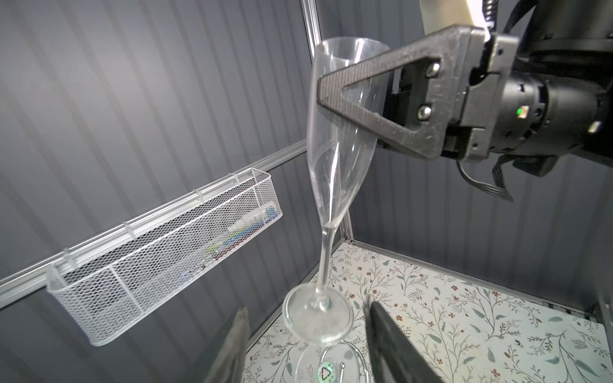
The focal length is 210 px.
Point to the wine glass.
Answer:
(328, 186)

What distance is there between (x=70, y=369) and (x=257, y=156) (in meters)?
0.550

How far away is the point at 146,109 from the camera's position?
42.9 cm

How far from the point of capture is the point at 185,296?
530 mm

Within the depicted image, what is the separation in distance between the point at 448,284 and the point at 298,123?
0.681 metres

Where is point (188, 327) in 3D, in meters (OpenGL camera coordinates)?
(-0.300, -0.322, -0.541)

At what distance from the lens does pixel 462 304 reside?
1.977 ft

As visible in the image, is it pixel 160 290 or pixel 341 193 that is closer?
pixel 341 193

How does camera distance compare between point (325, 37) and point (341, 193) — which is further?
point (325, 37)

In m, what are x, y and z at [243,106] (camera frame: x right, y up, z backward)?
(-0.172, 0.215, -0.581)

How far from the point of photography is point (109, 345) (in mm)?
431

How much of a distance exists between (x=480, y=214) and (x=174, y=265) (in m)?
0.787

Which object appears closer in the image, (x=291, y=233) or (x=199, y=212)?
(x=199, y=212)

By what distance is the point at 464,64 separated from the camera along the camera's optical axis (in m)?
0.112

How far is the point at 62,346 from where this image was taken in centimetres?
38.2

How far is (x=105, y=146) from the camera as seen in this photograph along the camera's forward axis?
15.40 inches

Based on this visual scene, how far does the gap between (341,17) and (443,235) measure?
2.394 ft

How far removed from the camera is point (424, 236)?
773mm
